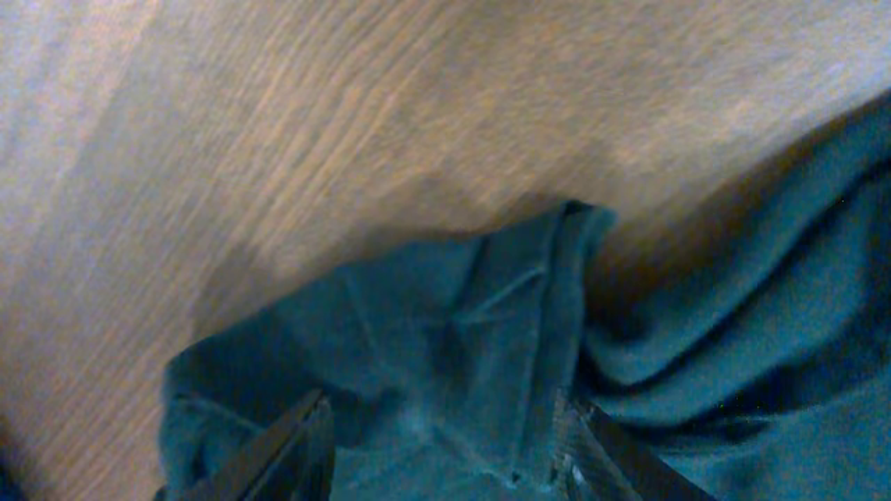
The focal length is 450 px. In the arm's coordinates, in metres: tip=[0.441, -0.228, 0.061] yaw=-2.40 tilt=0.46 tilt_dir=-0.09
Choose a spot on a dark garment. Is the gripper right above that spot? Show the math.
Dark garment: pixel (440, 334)
Going straight down, the gripper lands at: (488, 347)
Offset right in the image ≈ -0.016 m
Offset up in the image ≈ 0.001 m
Image right, in the arm's axes = (cos(yaw), sin(yaw)) = (cos(-2.40), sin(-2.40)) = (-0.737, -0.675)
Image up, in the arm's axes = (-sin(yaw), cos(yaw)) = (0.675, -0.737)
Move = offset right × image right + offset up × image up = -0.016 × (-0.737, -0.675) + 0.001 × (0.675, -0.737) = (0.012, 0.010) m
Target = tip + move = (0.441, -0.228) + (0.012, 0.010) = (0.453, -0.218) m
Length of the move = √(0.012² + 0.010²) = 0.016 m
Lined up (within 0.02 m)? 0.016 < 0.02, so yes
